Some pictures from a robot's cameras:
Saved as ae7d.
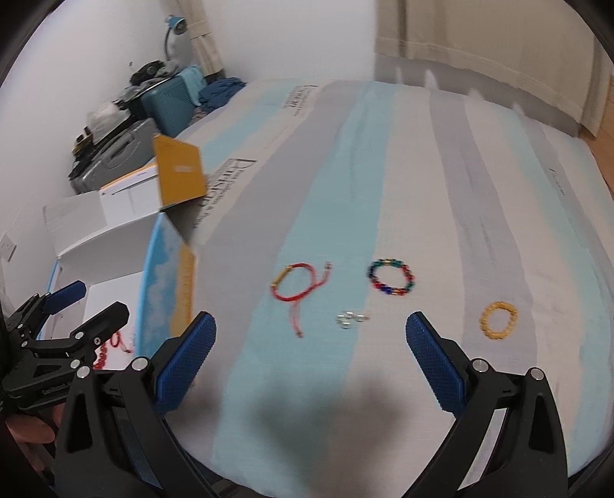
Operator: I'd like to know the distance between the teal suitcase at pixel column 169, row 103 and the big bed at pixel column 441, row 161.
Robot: roughly 1.124 meters
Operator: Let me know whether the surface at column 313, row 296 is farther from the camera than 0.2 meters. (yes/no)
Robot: yes
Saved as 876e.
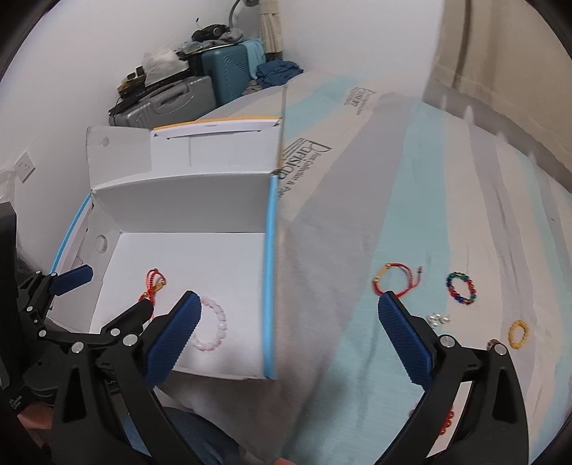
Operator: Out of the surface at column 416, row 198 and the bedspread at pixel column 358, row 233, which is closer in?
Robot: the bedspread at pixel column 358, row 233
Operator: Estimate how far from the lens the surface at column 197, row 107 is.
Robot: It's about 0.773 meters away.
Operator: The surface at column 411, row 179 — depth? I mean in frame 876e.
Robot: 0.476 meters, roughly.
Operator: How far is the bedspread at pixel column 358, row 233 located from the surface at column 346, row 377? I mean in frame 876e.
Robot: My estimate is 0.231 meters.
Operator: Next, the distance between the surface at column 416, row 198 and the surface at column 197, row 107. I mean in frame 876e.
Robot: 0.898 meters or so.
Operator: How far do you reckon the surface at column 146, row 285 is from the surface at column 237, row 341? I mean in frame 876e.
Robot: Estimated: 0.178 meters.
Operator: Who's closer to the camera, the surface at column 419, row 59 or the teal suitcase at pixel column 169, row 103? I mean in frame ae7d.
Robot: The surface at column 419, row 59, by the look of it.
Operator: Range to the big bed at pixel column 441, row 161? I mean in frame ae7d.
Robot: 0.510 meters or so.
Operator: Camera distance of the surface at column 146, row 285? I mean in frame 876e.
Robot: The camera is 0.292 meters from the surface at column 146, row 285.
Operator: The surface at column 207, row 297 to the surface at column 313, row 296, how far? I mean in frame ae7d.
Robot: 0.170 meters or so.
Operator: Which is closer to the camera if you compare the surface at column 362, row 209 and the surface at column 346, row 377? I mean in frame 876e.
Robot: The surface at column 346, row 377 is closer to the camera.
